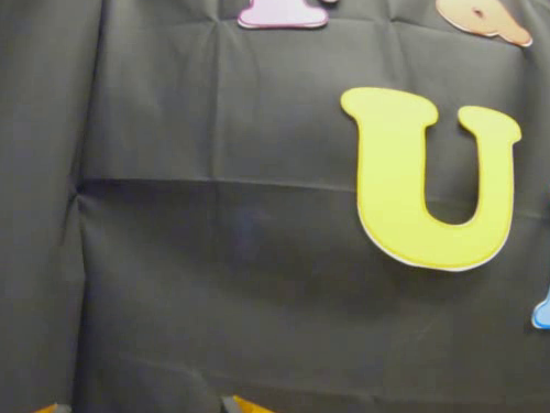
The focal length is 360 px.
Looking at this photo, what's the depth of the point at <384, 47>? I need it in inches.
Estimated at 24.7 inches.
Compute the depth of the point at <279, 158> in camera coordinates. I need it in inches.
Estimated at 24.6 inches.
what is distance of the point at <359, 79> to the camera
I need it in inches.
It's 24.6 inches away.
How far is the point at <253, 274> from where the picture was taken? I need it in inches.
Depth: 24.1 inches.
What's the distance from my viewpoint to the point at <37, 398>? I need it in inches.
About 19.0 inches from the camera.
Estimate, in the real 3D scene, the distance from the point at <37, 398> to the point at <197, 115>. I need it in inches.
About 28.8 inches apart.
